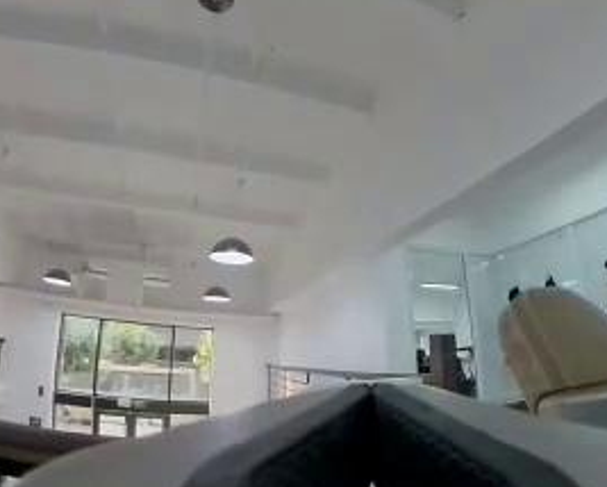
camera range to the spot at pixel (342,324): 457 centimetres
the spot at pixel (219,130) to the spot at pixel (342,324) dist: 297 centimetres
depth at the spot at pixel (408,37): 274 centimetres
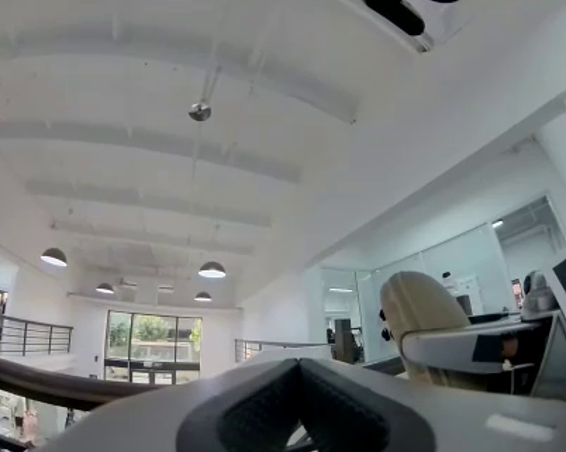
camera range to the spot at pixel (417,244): 358 centimetres
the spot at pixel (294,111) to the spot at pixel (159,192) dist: 297 centimetres
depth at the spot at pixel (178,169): 357 centimetres
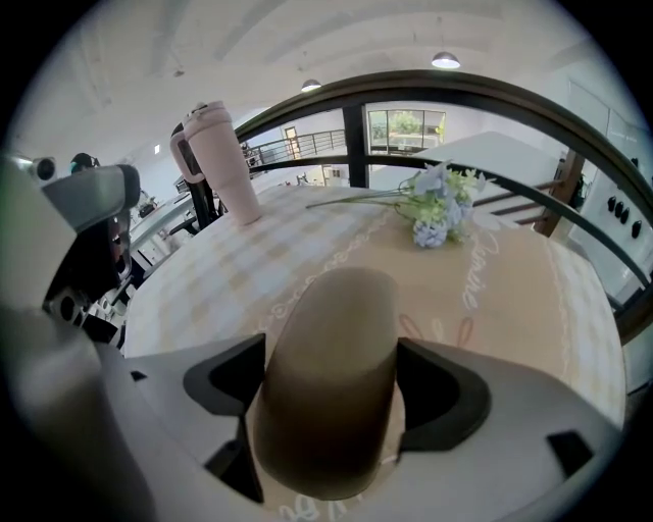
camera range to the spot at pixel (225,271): 23 centimetres
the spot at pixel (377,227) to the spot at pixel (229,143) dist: 31 centimetres
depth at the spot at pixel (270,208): 37 centimetres
